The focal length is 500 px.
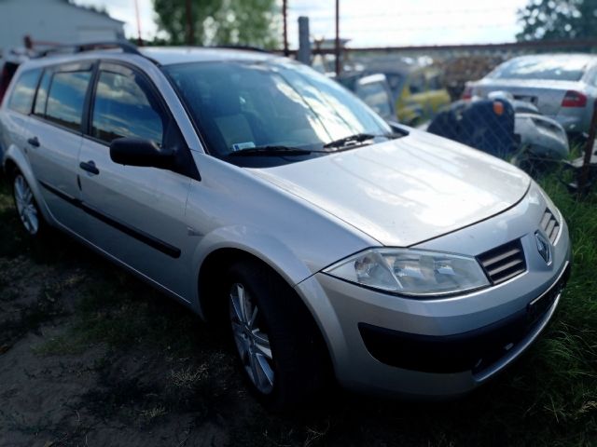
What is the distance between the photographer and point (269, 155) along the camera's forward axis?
2453 mm

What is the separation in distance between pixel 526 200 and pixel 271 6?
45.3 meters

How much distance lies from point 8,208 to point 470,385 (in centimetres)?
501

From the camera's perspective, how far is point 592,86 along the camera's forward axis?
6.21 meters

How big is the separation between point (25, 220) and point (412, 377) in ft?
12.5

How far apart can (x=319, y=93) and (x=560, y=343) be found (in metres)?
1.97

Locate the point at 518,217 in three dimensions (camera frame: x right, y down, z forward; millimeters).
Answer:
(955, -26, 2156)

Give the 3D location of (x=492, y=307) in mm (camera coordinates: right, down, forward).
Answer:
(706, 306, 1801)

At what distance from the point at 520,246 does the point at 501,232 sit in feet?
0.32

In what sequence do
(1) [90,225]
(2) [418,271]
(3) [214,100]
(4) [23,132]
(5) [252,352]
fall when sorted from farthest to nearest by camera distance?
(4) [23,132] → (1) [90,225] → (3) [214,100] → (5) [252,352] → (2) [418,271]

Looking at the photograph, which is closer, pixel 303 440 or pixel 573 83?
pixel 303 440

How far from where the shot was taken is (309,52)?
5.84 m

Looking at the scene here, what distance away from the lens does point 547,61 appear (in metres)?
6.93

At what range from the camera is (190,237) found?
234 cm

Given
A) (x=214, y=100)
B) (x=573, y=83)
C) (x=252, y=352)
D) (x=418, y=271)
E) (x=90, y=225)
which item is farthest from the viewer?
(x=573, y=83)

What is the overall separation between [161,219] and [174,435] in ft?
3.33

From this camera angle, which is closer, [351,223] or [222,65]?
[351,223]

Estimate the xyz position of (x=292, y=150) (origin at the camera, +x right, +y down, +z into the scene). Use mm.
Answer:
(-31, -374, 2533)

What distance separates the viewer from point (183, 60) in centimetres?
296

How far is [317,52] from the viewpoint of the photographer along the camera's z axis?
23.6ft

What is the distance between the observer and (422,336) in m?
1.73

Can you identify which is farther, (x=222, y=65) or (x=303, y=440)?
(x=222, y=65)

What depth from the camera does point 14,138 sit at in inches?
159
